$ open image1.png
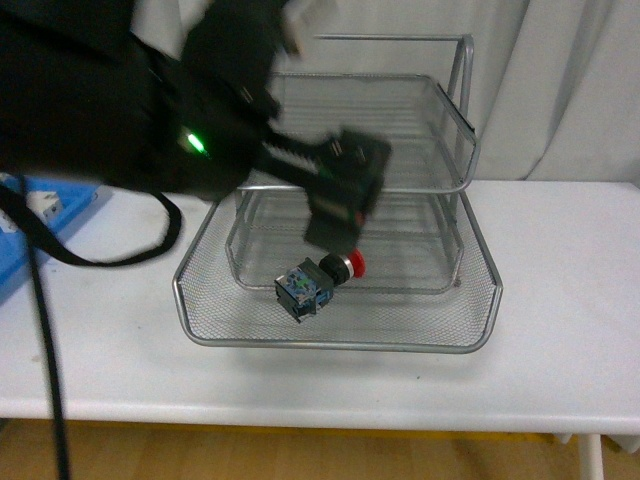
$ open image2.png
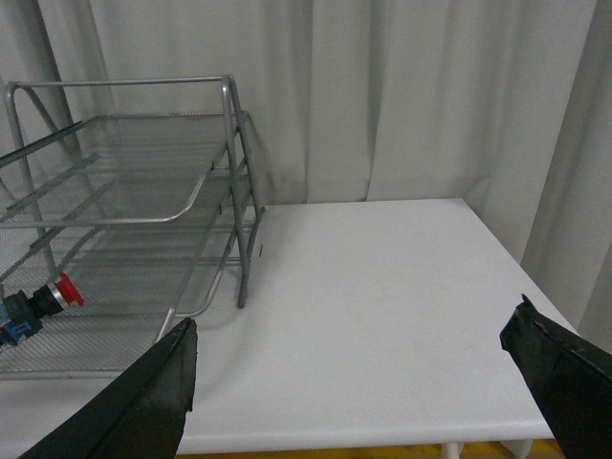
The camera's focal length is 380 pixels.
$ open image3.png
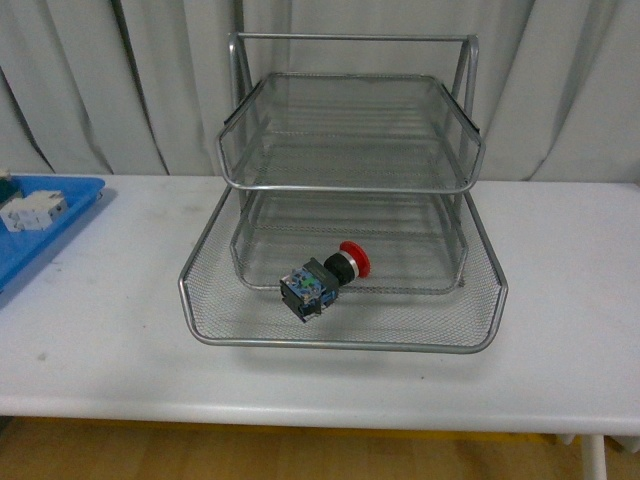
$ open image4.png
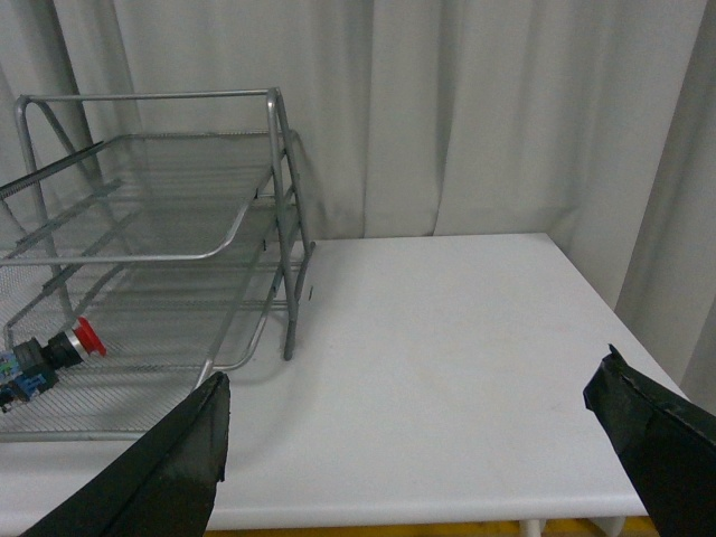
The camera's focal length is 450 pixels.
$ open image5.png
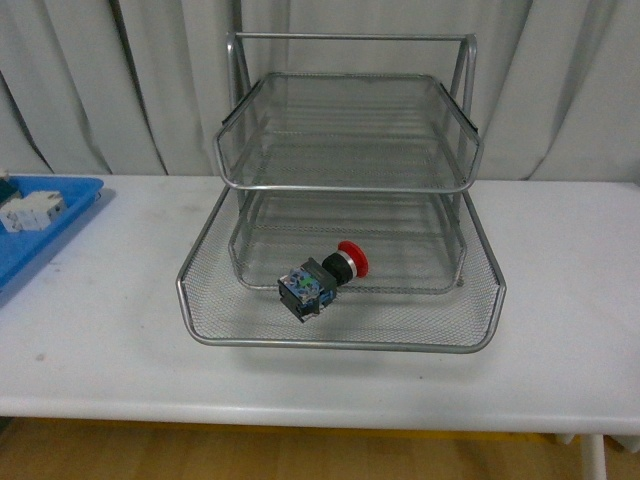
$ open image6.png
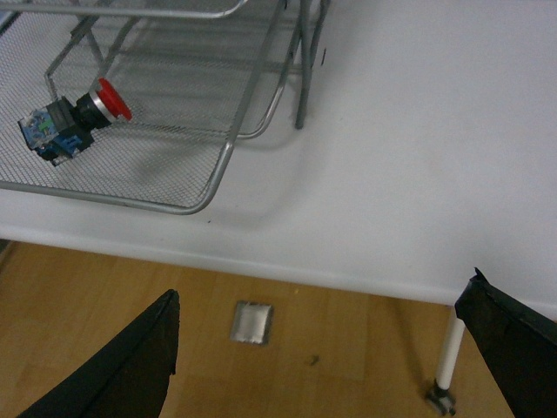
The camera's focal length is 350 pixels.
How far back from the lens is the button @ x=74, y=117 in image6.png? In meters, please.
~0.278 m
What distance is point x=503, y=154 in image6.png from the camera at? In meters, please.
~0.369 m
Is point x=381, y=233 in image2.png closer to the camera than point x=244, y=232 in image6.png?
no
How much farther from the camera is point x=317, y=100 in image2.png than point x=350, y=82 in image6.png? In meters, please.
0.204 m
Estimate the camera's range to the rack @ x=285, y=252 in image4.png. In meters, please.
~0.519 m
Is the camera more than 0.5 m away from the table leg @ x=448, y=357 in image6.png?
yes
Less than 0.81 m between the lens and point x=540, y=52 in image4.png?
yes
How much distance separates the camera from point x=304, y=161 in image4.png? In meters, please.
~0.680 m
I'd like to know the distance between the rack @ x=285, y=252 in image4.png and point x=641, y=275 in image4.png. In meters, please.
~0.619 m
